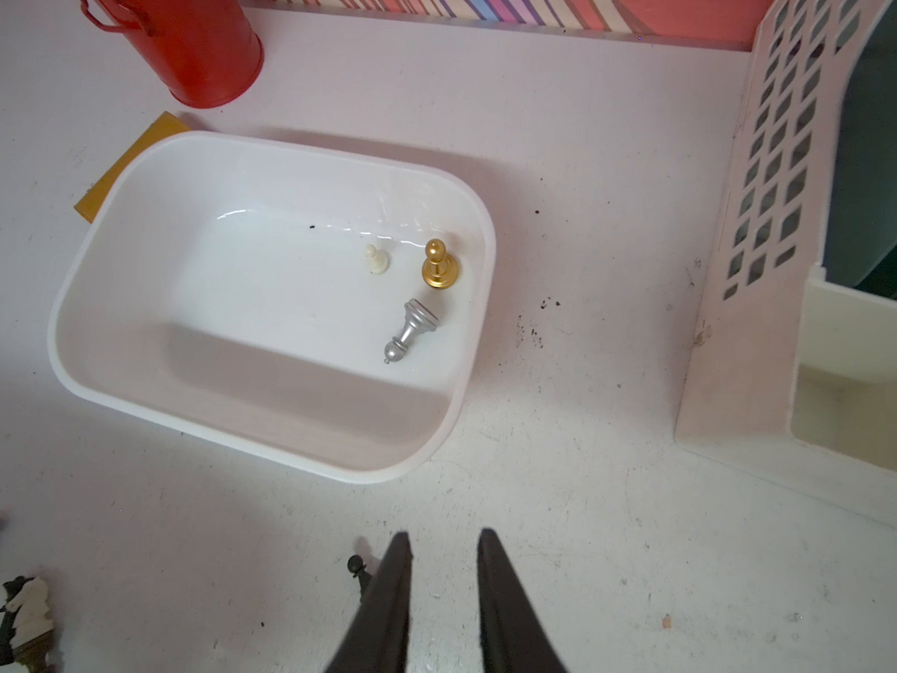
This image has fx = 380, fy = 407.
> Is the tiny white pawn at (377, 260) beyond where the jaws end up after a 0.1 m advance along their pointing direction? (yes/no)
Yes
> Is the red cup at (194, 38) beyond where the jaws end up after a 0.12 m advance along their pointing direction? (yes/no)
Yes
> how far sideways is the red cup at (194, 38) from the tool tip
Best guess: 0.203 m to the left.
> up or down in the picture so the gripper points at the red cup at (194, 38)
Nudge it up.
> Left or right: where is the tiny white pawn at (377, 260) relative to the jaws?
Going by the photo, left.
